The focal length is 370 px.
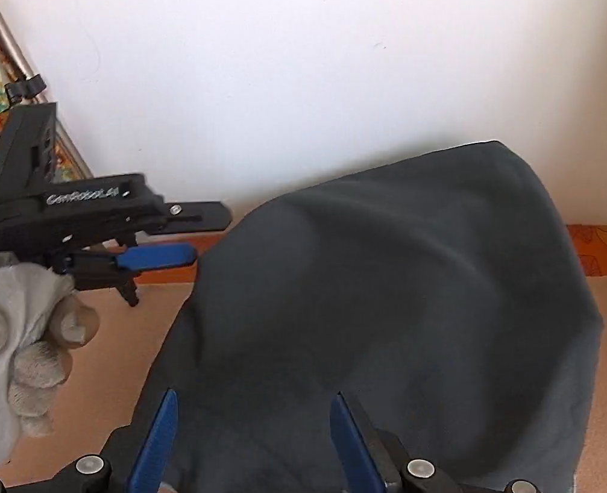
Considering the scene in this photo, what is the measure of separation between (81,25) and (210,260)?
0.28m

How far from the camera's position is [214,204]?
23.4 centimetres

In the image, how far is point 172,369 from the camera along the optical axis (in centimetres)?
21.1

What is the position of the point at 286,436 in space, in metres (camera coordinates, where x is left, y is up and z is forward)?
(0.006, -0.094, 0.170)

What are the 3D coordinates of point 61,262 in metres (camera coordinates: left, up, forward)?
(0.134, -0.005, 0.177)

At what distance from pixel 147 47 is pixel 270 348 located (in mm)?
295

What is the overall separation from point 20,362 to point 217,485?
4.88 inches

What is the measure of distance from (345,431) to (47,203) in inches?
6.57

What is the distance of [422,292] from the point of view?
19.0 cm

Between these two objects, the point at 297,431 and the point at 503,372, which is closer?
the point at 503,372

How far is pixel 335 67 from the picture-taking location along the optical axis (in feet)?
0.98

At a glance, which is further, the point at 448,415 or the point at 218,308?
the point at 218,308

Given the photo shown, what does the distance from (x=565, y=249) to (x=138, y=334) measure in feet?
1.15

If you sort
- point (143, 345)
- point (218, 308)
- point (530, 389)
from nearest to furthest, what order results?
point (530, 389) < point (218, 308) < point (143, 345)

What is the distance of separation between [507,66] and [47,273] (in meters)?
0.37

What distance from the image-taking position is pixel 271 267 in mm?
254

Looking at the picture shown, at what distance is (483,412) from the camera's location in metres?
0.14

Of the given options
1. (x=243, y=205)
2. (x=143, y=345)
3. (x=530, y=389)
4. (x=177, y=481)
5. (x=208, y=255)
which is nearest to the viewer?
(x=530, y=389)

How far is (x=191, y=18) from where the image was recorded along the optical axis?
0.913 ft

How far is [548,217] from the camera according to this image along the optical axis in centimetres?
18.9

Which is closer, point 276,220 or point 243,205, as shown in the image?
point 276,220

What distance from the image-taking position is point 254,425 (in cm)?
17.7

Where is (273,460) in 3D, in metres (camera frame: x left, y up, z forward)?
(0.012, -0.106, 0.164)
